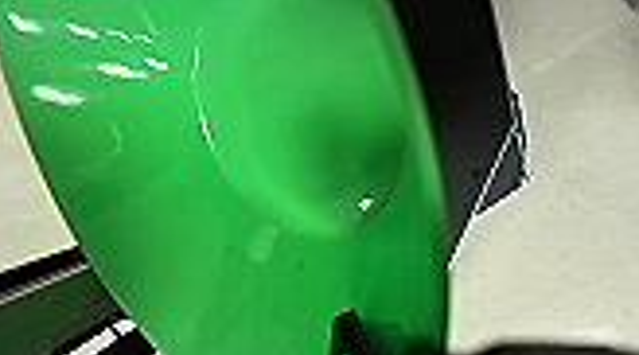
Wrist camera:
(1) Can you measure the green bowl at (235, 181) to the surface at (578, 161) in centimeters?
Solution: 66.9 cm.
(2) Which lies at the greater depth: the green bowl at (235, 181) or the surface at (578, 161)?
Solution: The surface at (578, 161).
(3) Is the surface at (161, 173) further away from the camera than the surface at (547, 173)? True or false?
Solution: False.
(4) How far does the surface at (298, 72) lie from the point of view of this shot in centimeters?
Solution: 16.7 cm.
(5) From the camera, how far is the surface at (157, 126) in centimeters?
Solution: 19.6 cm.
